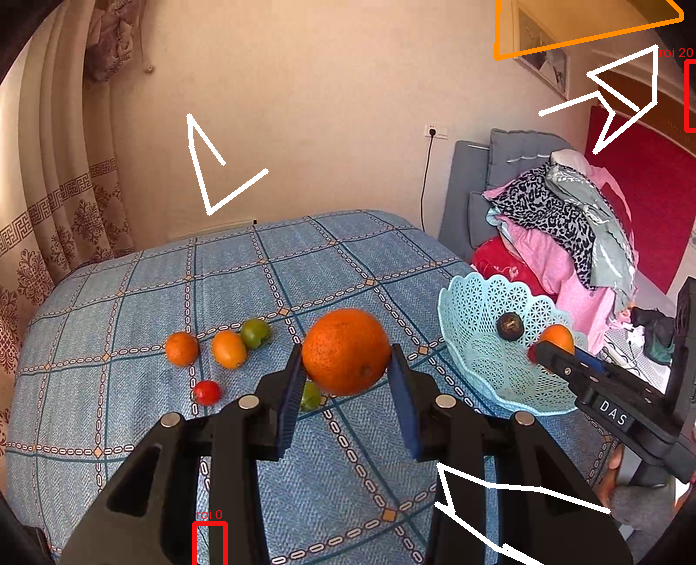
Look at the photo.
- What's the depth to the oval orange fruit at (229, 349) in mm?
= 246
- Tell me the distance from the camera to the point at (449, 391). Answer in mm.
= 243
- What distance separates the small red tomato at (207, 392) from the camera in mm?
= 209
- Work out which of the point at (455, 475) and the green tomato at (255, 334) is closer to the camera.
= point at (455, 475)
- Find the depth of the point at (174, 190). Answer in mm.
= 889
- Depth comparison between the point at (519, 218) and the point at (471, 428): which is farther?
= point at (519, 218)
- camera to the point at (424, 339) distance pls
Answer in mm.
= 298
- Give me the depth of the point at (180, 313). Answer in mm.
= 306
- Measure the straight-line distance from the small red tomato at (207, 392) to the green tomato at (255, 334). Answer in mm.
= 82
